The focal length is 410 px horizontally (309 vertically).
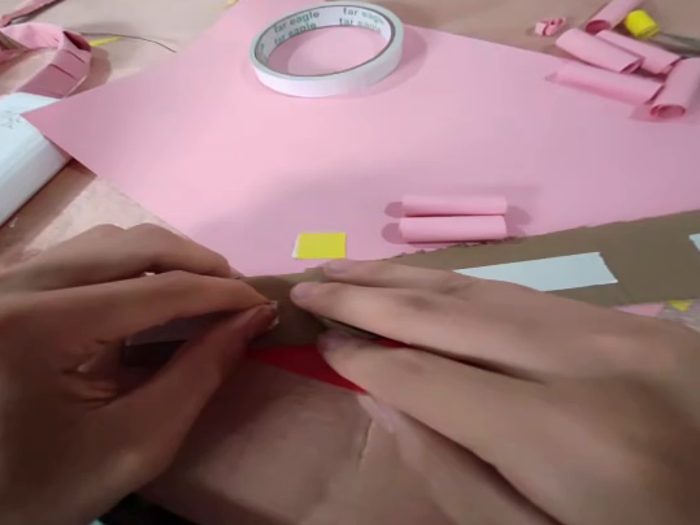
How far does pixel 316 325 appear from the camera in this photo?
166 mm

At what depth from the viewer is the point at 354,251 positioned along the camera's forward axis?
177 mm

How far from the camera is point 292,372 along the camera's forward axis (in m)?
0.161

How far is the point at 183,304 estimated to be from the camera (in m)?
0.124

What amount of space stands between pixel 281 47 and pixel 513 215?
0.649 ft

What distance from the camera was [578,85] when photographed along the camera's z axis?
195 millimetres

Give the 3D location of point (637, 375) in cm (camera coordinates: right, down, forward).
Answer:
(5.4, 2.7, 9.2)

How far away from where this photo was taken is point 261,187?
0.635 ft

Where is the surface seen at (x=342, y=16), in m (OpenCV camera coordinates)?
(-0.003, -0.202, 0.227)

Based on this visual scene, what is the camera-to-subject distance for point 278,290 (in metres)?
0.171

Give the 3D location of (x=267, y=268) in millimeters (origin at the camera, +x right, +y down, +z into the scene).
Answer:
(-36, 3, 177)

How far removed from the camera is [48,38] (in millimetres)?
256

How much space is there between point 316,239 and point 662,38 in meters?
0.213

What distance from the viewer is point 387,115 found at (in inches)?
7.99
